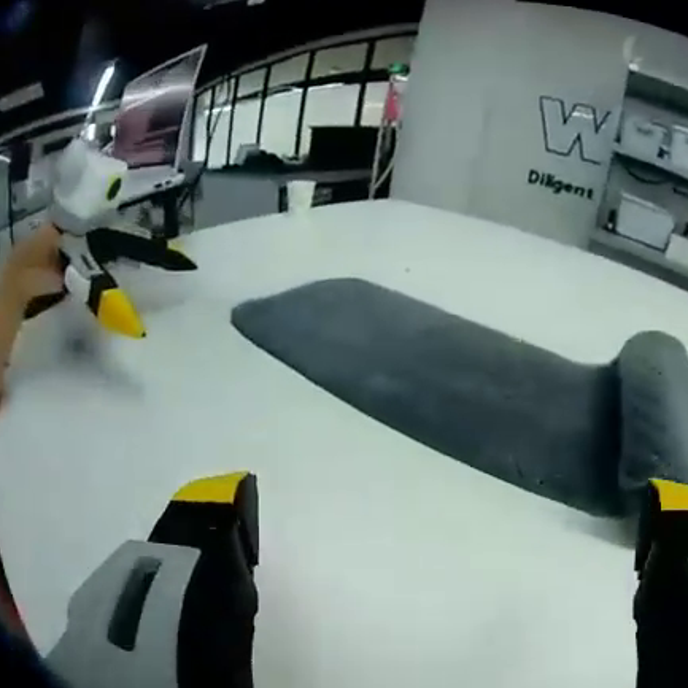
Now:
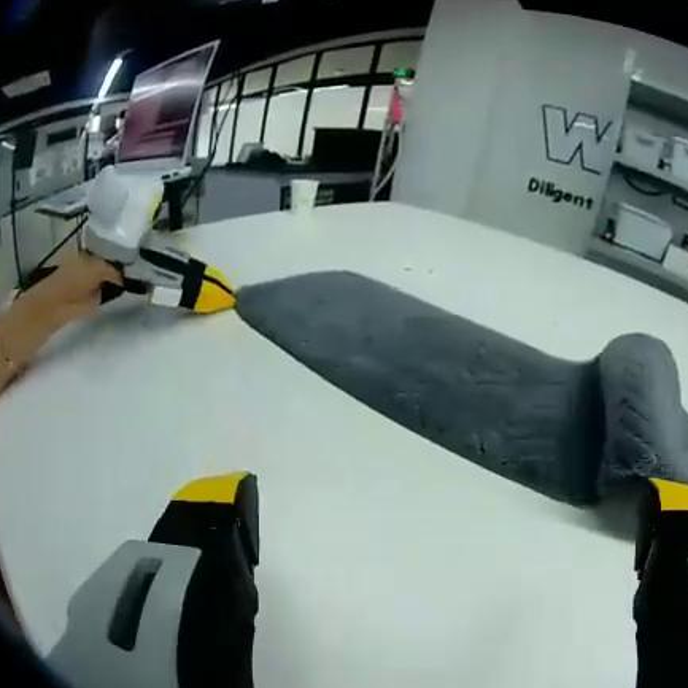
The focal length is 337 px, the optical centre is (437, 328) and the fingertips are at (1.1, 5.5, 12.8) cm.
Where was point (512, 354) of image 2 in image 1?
[528, 360]
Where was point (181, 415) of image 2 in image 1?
[183, 432]
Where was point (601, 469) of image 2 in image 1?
[619, 480]
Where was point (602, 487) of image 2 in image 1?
[620, 497]
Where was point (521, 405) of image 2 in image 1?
[538, 415]
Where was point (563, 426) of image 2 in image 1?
[579, 434]
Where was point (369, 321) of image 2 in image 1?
[380, 333]
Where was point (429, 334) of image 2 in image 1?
[443, 345]
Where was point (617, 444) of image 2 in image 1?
[633, 452]
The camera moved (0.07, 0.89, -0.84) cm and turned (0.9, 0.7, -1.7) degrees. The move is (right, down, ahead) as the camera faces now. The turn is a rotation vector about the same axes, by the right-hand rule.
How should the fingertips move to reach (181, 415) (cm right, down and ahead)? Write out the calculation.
In image 1: (183, 432)
Lens distortion: too large to triangulate
Depth ≈ 17.8 cm
Right of the camera ≈ -17.7 cm
Down from the camera ≈ 6.0 cm
Offset = (right, down, depth) - fingertips = (-17.7, 6.0, 17.8) - (1.1, 5.5, 12.8) = (-18.8, 0.5, 5.0) cm
If I closed now, would that point be between the fingertips? no
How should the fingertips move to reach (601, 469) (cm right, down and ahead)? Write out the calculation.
In image 1: (619, 480)
Lens distortion: too large to triangulate
Depth ≈ 19.1 cm
Right of the camera ≈ 10.9 cm
Down from the camera ≈ 9.4 cm
Offset = (right, down, depth) - fingertips = (10.9, 9.4, 19.1) - (1.1, 5.5, 12.8) = (9.8, 3.9, 6.3) cm
If I closed now, would that point be between the fingertips? no
